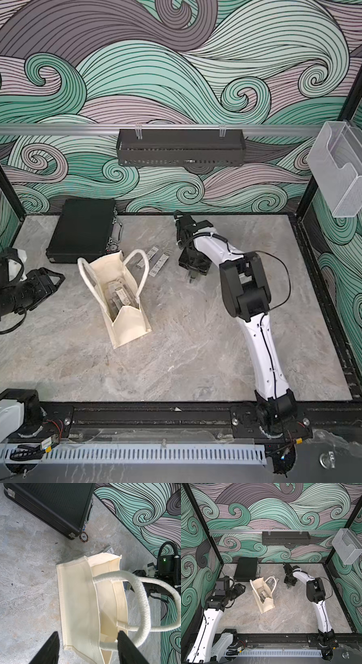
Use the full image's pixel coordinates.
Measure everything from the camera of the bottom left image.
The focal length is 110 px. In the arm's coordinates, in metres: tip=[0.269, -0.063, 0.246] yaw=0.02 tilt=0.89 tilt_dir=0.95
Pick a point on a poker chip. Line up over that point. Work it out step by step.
Poker chip: at (84, 536)
Spot straight below the gripper: (33, 609)
Error right in the picture: about 0.158 m
Error up in the picture: about 0.244 m
Picture right, in the arm's axes = (cos(yaw), sin(yaw)) = (cos(0.02), sin(0.02)) = (1.000, 0.020)
Picture up, in the arm's axes = (-sin(yaw), cos(yaw)) = (-0.020, 1.000)
Move = error right * picture right + error up * picture up = 0.158 * (1.000, 0.020) + 0.244 * (-0.020, 1.000) = (0.153, 0.247) m
Target = tip + move = (0.269, -0.063) + (0.153, 0.247) = (0.422, 0.184) m
Length of the move = sqrt(0.153^2 + 0.247^2) = 0.291 m
Lined up before the move (within 0.02 m)? 0.291 >= 0.02, so no
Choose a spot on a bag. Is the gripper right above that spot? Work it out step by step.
Bag: at (79, 601)
Spot straight below the gripper: (33, 609)
Error right in the picture: about 0.085 m
Error up in the picture: about 0.020 m
Picture right, in the arm's axes = (cos(yaw), sin(yaw)) = (cos(0.02), sin(0.02)) = (1.000, 0.020)
Picture up, in the arm's axes = (-sin(yaw), cos(yaw)) = (-0.020, 1.000)
Move = error right * picture right + error up * picture up = 0.085 * (1.000, 0.020) + 0.020 * (-0.020, 1.000) = (0.085, 0.022) m
Target = tip + move = (0.269, -0.063) + (0.085, 0.022) = (0.354, -0.041) m
Length of the move = sqrt(0.085^2 + 0.022^2) = 0.088 m
Lined up (within 0.02 m)? 0.088 >= 0.02, so no
